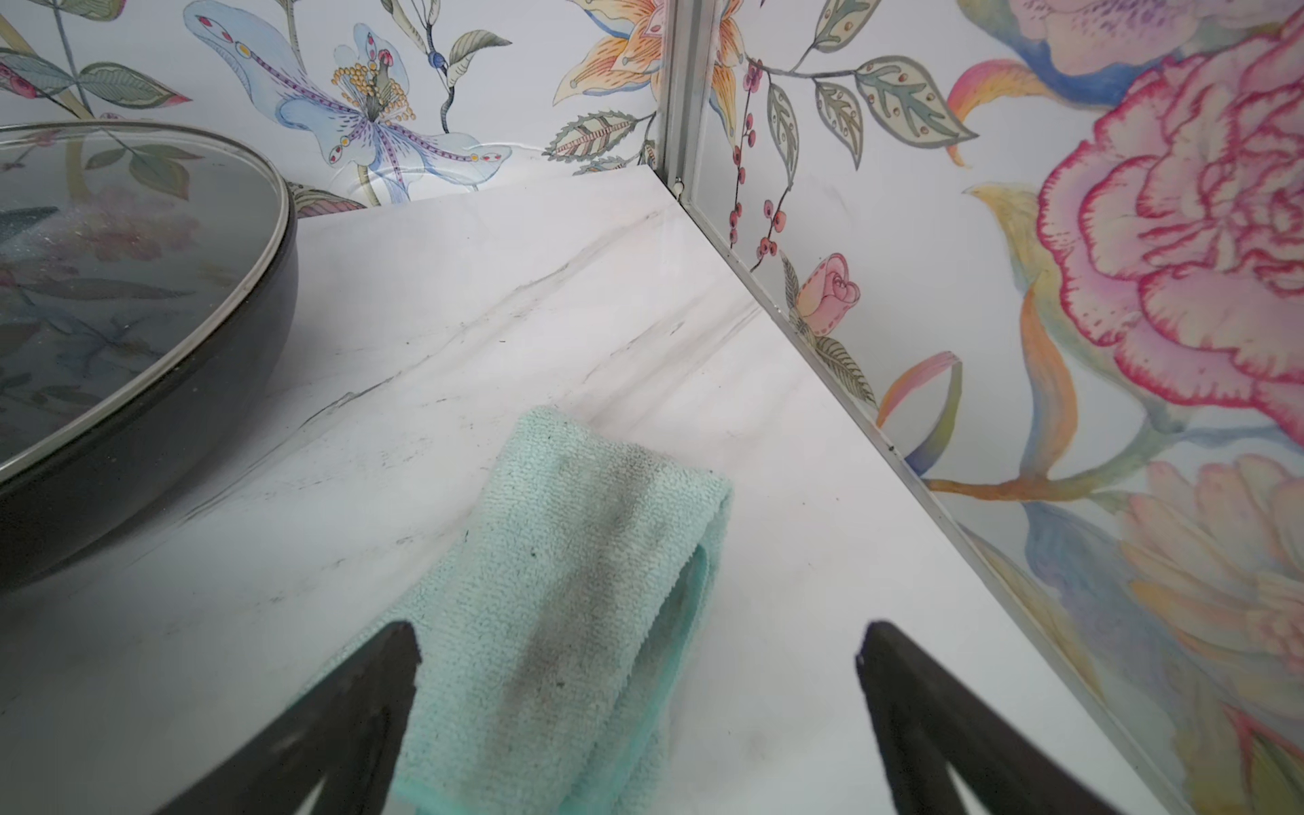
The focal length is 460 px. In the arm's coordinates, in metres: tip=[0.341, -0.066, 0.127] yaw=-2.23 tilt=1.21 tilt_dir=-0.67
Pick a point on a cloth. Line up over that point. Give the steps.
Cloth: at (554, 615)
Going straight down, the gripper lands at: (631, 730)
Gap right in the picture ≈ -0.029 m
Gap up in the picture ≈ 0.029 m
Picture right, in the arm's axes = (cos(yaw), sin(yaw)) = (cos(-2.23), sin(-2.23)) = (-0.612, -0.790)
Picture up, in the arm's axes = (-sin(yaw), cos(yaw)) = (0.790, -0.612)
Move = gap right × picture right + gap up × picture up = -0.029 × (-0.612, -0.790) + 0.029 × (0.790, -0.612) = (0.041, 0.005) m
Goal = tip + move = (0.341, -0.066) + (0.041, 0.005) = (0.382, -0.061) m
Length of the move = √(0.041² + 0.005²) = 0.041 m
Lined up before the move (within 0.02 m)? 0.041 ≥ 0.02, so no
